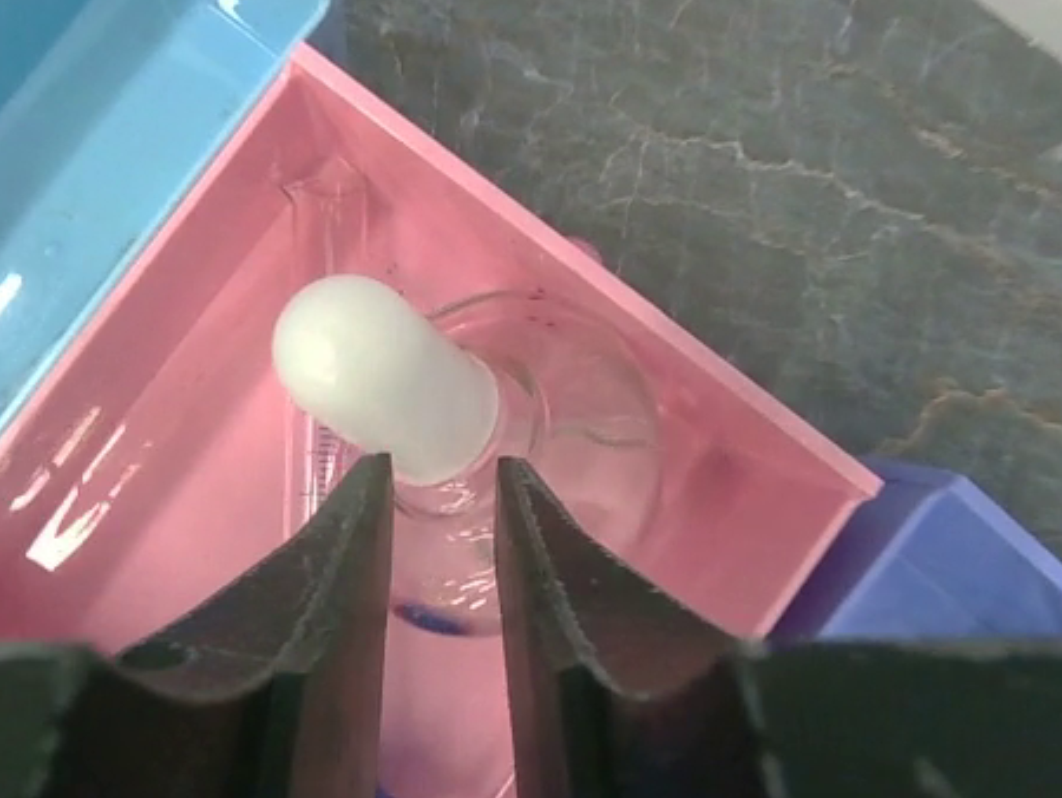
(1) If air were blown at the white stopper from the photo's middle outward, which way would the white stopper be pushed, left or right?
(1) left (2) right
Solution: (1) left
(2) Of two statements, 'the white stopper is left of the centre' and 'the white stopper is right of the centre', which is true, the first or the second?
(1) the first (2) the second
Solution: (1) the first
